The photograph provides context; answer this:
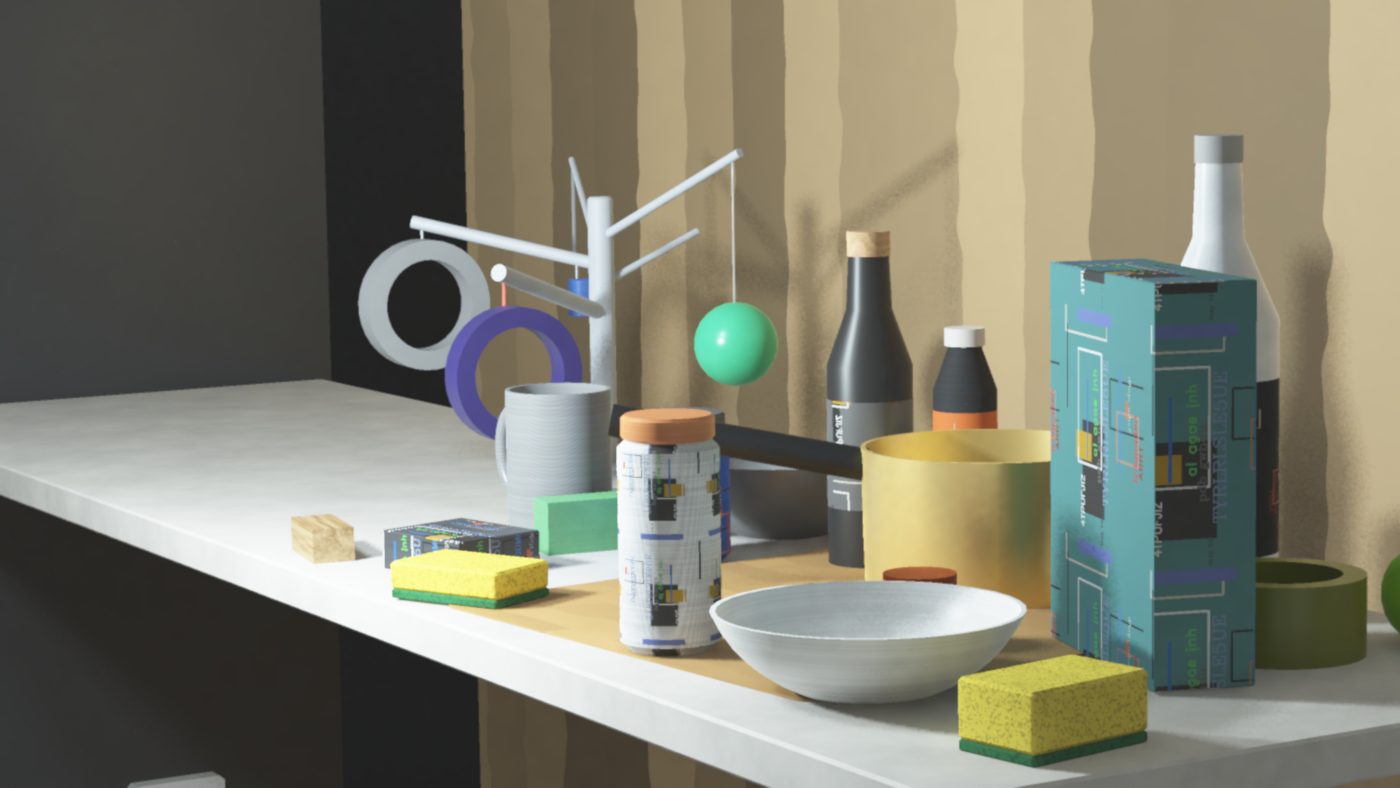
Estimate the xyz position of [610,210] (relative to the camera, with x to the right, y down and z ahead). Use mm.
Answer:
(-74, -151, 2585)

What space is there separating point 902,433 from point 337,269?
3001 millimetres

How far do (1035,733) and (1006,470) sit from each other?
0.425 metres

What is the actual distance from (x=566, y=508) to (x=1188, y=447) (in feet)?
2.060

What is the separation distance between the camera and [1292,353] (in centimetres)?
232.0

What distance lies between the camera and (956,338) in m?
2.300

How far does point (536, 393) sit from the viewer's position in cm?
235.2

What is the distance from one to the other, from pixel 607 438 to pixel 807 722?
64.3cm

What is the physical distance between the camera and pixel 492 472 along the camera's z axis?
8.751 ft

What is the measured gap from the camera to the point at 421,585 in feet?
6.761

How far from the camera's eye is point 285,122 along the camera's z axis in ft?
10.995

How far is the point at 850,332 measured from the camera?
84.83 inches

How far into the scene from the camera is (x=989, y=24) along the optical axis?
2617mm

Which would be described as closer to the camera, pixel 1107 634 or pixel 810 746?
pixel 810 746

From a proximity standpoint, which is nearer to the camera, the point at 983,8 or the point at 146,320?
the point at 983,8

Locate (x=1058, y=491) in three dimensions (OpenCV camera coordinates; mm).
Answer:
(216, 59, 1888)
